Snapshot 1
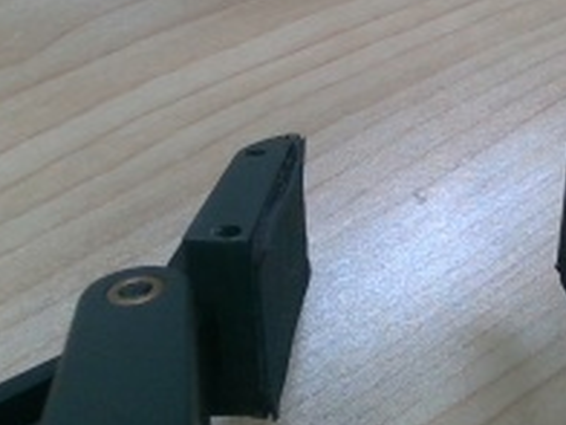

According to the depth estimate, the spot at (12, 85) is 138 millimeters from the camera.
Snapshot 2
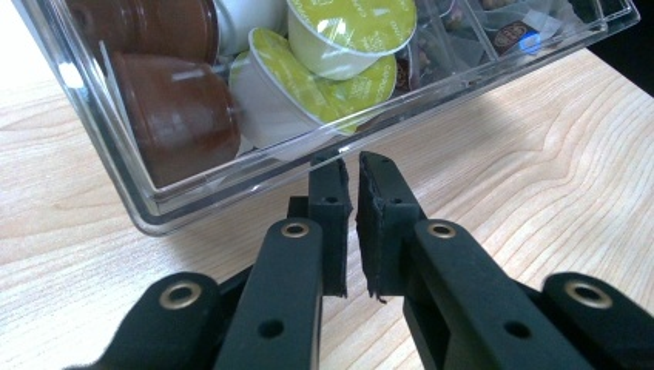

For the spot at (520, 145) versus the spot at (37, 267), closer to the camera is the spot at (37, 267).
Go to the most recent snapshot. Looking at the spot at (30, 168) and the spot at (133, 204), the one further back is the spot at (30, 168).
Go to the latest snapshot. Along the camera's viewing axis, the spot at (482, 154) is 234 millimeters out.
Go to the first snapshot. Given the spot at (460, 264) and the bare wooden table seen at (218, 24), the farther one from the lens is the bare wooden table seen at (218, 24).
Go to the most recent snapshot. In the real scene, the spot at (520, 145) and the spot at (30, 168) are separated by 301 millimeters, point to point.
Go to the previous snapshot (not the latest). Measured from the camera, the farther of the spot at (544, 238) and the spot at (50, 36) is the spot at (50, 36).
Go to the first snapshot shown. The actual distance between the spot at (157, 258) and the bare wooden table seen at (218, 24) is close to 61 millimeters.
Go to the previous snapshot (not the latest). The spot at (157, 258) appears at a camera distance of 119 millimeters.
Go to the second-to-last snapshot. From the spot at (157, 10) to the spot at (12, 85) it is 36 millimeters.
